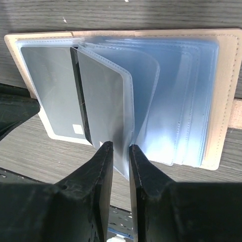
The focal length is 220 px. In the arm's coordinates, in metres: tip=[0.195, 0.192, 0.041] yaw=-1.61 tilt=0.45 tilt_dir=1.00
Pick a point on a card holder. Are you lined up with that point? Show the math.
Card holder: at (182, 101)
Where the gripper would land: (120, 146)
Gap right in the picture: about 0.032 m
Gap up in the picture: about 0.028 m
Picture right, in the arm's axes = (cos(yaw), sin(yaw)) = (cos(-1.61), sin(-1.61)) = (-0.039, -0.999)
Picture up, in the arm's axes = (-sin(yaw), cos(yaw)) = (0.999, -0.039)
Move = gap right * picture right + gap up * picture up = 0.032 * (-0.039, -0.999) + 0.028 * (0.999, -0.039) = (0.027, -0.033) m
Goal = tip + move = (0.195, 0.192) + (0.027, -0.033) = (0.222, 0.159) m
Distance to move = sqrt(0.027^2 + (-0.033)^2) = 0.043 m
Lined up (within 0.02 m)? 0.043 >= 0.02, so no
